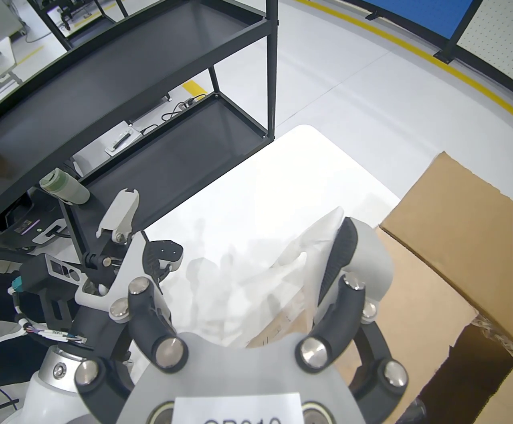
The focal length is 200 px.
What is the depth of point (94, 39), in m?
0.453
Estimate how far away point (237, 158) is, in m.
0.698
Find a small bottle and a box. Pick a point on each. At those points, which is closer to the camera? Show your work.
Small bottle: pixel (57, 183), depth ≈ 55.5 cm
Box: pixel (446, 317), depth ≈ 16.9 cm
Compare the depths: 16.9 < 55.5
Closer to the camera: box
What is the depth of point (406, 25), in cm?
147.3
